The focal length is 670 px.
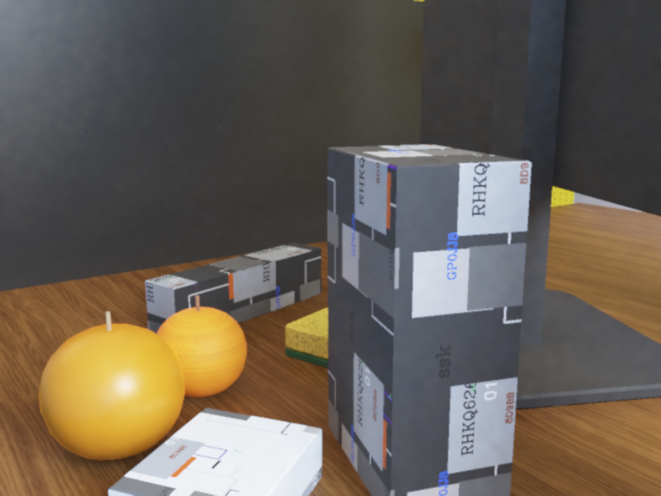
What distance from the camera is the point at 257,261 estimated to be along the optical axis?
1.996 ft

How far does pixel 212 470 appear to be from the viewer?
309 mm

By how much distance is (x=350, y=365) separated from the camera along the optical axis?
0.36m

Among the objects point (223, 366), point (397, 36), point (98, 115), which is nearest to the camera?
point (223, 366)

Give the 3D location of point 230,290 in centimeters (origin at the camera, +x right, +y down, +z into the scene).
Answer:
(-8.5, 3.7, 57.6)

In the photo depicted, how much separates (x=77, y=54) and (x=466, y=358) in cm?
66.9

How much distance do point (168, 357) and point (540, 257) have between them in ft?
0.92

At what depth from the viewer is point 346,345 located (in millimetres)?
361

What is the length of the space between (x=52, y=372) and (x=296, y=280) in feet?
1.03

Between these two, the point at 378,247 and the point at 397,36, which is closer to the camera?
the point at 378,247

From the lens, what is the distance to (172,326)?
1.416ft

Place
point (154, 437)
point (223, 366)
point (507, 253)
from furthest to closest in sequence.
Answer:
point (223, 366), point (154, 437), point (507, 253)

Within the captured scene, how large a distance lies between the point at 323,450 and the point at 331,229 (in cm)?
12.5

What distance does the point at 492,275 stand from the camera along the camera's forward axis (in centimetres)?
30.1

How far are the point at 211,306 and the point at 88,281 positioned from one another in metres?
0.23

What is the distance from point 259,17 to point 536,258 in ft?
1.93

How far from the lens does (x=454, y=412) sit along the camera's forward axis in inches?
12.25

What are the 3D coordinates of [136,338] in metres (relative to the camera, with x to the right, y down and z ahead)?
(-0.104, 0.049, 0.364)

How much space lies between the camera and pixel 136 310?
62.6 centimetres

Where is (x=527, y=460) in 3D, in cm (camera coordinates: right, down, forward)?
(10.8, 11.7, 37.0)

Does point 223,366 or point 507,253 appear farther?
point 223,366

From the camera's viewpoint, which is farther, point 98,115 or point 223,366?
point 98,115

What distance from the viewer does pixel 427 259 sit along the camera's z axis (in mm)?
290
